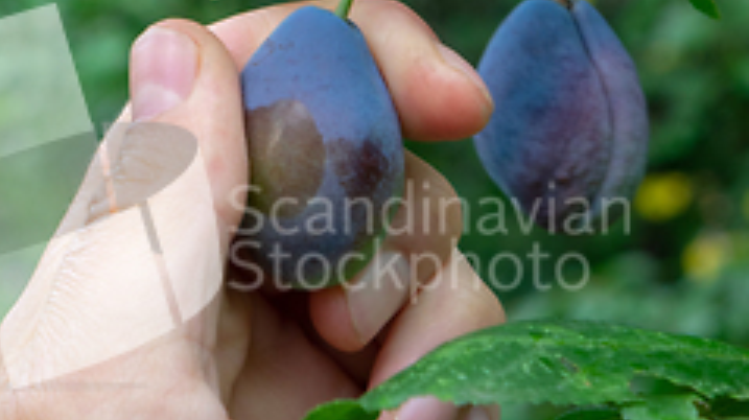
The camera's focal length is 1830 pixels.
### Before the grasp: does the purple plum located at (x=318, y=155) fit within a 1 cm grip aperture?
No

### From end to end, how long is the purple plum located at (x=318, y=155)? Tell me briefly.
I make the purple plum located at (x=318, y=155) about 4.6 cm.

